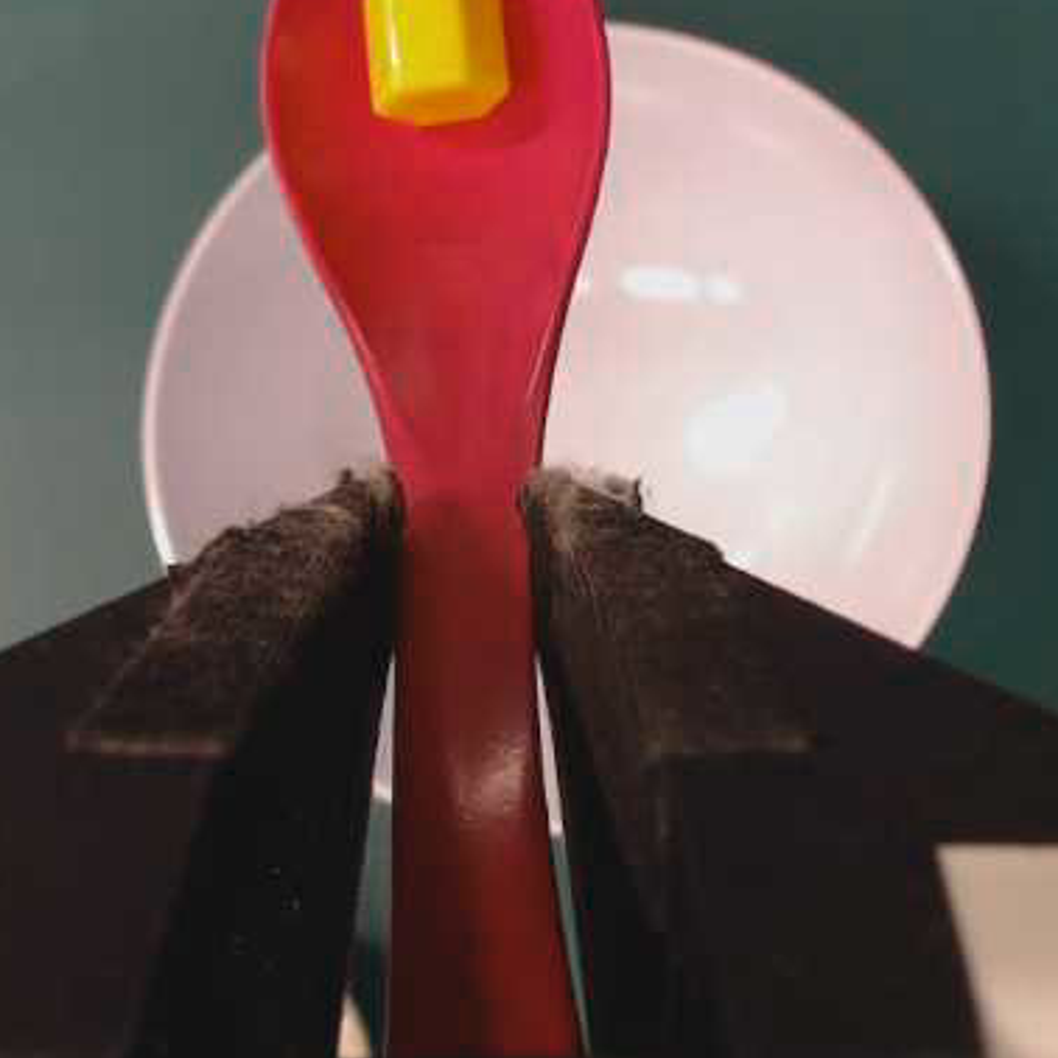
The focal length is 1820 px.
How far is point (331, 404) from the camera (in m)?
0.374
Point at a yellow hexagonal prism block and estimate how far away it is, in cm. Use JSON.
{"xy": [440, 40], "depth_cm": 15.3}
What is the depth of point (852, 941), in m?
0.078
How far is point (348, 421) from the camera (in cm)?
37.5
